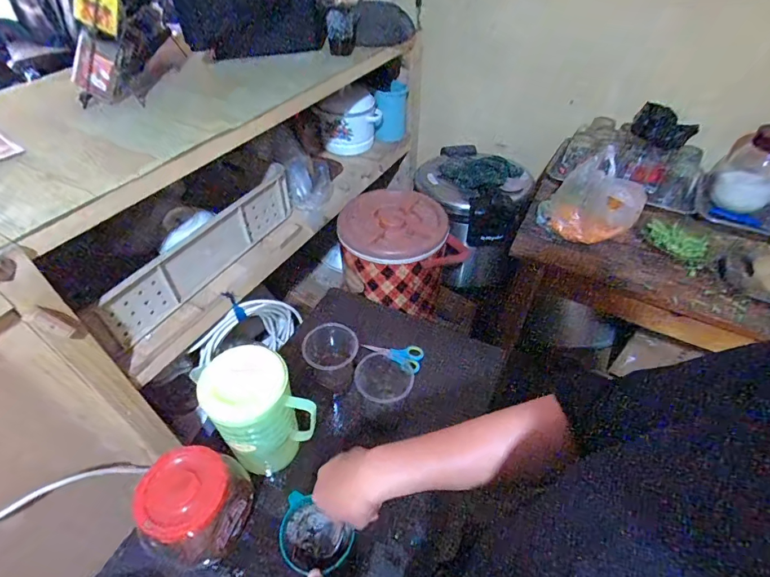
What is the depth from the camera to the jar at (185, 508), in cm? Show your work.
Edge pixels: (191, 445), (191, 570)
Physical size across the view ~ 15.9 cm
Size in the image = 570 - 445 = 125 px
Focal length ~ 410 px
Depth = focal length * physical size / size in the image = 410 * 15.9 / 125 = 52.2 cm
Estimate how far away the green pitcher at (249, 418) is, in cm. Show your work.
Edge pixels: (216, 355), (292, 460)
Physical size across the view ~ 18.4 cm
Size in the image = sqrt((292 - 216)**2 + (460 - 355)**2) = 130 px
Depth = focal length * physical size / size in the image = 410 * 18.4 / 130 = 58.0 cm
